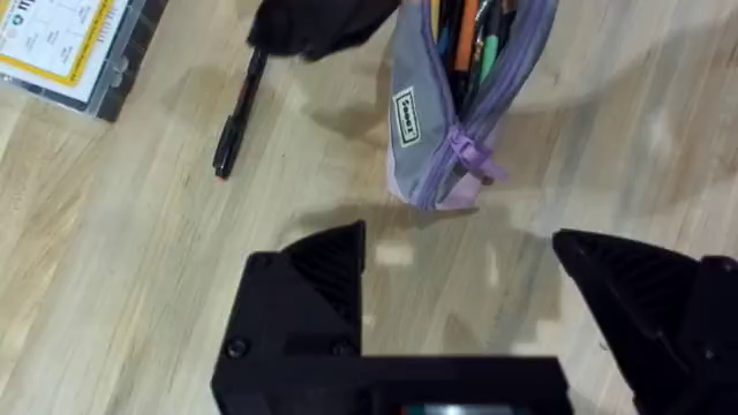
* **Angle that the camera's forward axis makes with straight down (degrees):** 7°
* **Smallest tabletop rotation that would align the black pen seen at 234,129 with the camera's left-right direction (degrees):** 73°
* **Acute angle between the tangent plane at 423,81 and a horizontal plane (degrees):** 56°
